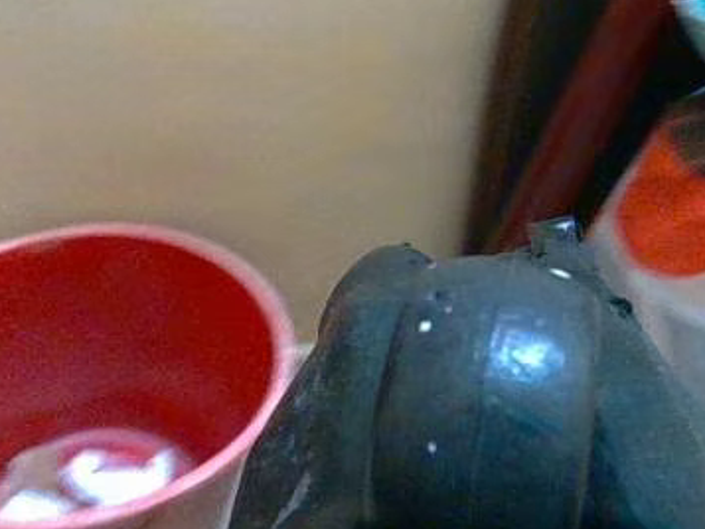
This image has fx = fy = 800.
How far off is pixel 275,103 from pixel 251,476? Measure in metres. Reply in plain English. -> The direct distance between pixel 251,476 and pixel 275,103 works out to 0.621 meters.
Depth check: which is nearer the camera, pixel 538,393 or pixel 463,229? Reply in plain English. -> Comparing how far pixel 538,393 and pixel 463,229 are from the camera, the nearer is pixel 538,393.
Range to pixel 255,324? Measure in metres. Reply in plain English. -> Measured from the camera, pixel 255,324 is 0.705 meters away.
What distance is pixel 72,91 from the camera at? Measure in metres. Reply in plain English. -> Pixel 72,91 has a depth from the camera of 0.634 meters.
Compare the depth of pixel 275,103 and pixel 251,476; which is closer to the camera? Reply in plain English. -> Weighing pixel 275,103 against pixel 251,476 for camera distance, the nearer is pixel 251,476.
